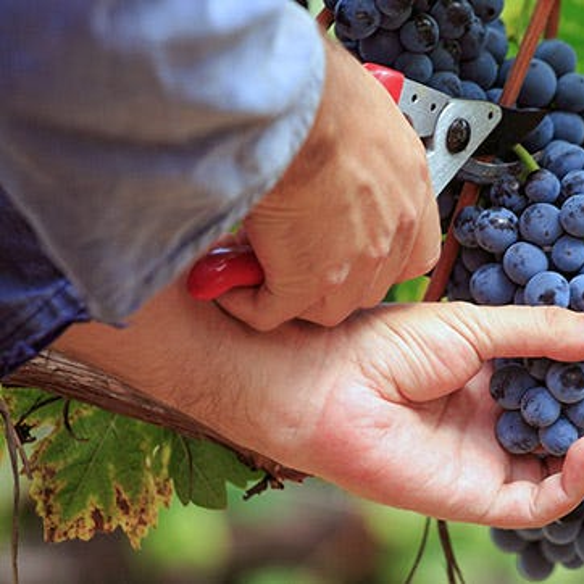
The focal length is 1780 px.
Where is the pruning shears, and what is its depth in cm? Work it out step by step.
Position in the image: (446, 160)
Endpoints: (187, 286), (542, 112)
Span in the image = √((542 - 187)² + (286 - 112)²) = 395 px
True span ≈ 18.0 cm
Distance from the camera = focal length · true span / span in the image = 1780 · 18.0 / 395 = 81.1 cm
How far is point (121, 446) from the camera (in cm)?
96.1
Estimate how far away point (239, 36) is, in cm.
62.7
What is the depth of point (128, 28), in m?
0.605
